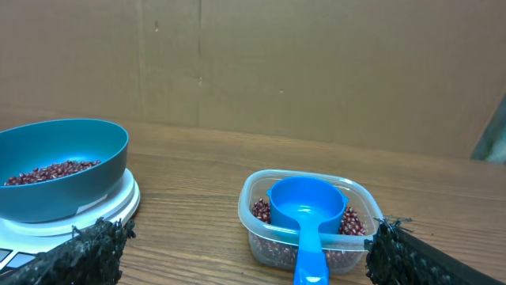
Question: Looking at the image, how far left or right of the fingertips is the blue scoop at (308,201) (centimeters)? A rough figure will do.
Answer: 8 cm to the right

Question: Looking at the image, how far left or right of the fingertips is the blue bowl at (43,143) (centimeters)? A rough figure will do.
Answer: 30 cm to the left

Question: Tell me whether the jaws would still fall short of the blue bowl at (43,143) once pushed 10 cm along their axis. True or false?
Answer: true

